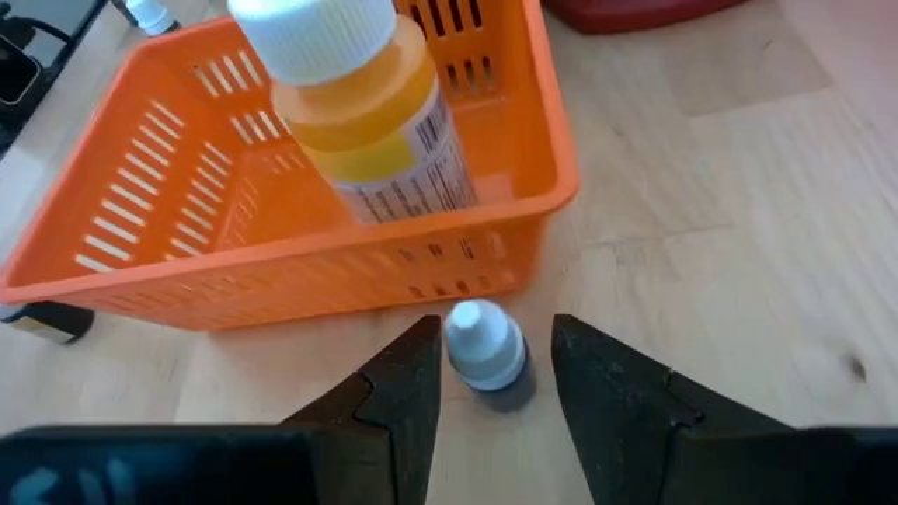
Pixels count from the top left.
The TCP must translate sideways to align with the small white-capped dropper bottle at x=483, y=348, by 4 millimetres to the left.
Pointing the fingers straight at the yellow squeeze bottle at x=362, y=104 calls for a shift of 27 millimetres to the left and 52 millimetres up.
